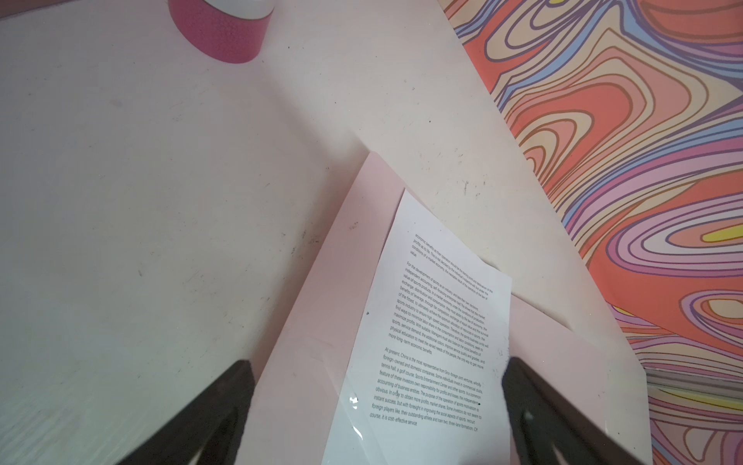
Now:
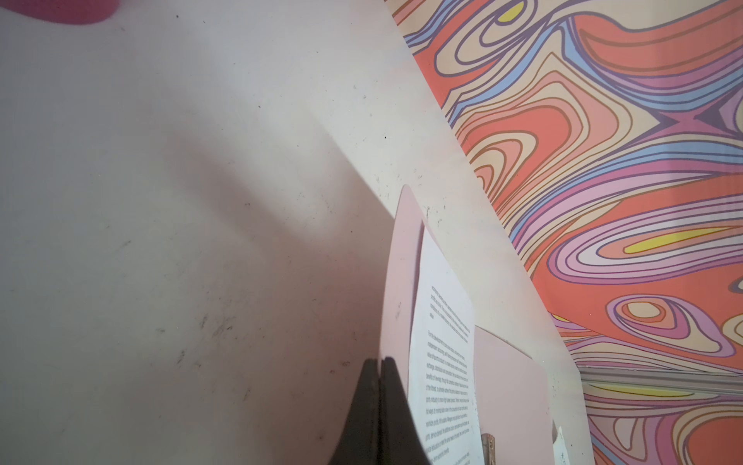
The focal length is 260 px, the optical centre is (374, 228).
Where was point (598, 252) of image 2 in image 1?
[668, 239]
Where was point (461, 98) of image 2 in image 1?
[511, 81]
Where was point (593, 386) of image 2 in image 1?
[662, 391]
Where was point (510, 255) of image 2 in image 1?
[563, 239]
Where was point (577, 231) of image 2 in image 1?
[641, 216]
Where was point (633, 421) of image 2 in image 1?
[710, 433]
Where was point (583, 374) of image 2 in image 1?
[650, 377]
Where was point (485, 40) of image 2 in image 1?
[536, 23]
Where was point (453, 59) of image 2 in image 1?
[503, 44]
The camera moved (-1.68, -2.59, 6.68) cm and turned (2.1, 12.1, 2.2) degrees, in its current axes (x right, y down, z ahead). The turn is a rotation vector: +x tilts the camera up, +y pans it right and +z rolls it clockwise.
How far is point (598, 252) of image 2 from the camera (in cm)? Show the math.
In image 1: (668, 239)
Lens distortion: small
Corrected for the turn = (668, 239) rotated by (-2.1, -12.1, -2.2) degrees = (566, 237)
Shift in x = 566 − 598 = -32 px
Pixels from centre = 566 − 374 = 192 px
Depth = (focal length × move right − pixels from centre × move ahead) ÷ shift = (260 × (-1.68) − 192 × 6.68) ÷ (-32) = (-436.8 − 1282.56) ÷ (-32) = -1719.36 ÷ (-32) = 53.7 cm
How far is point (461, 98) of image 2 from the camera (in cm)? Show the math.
In image 1: (511, 81)
Lens distortion: small, but non-square pixels can throw off triangulation
Depth ≈ 44.5 cm
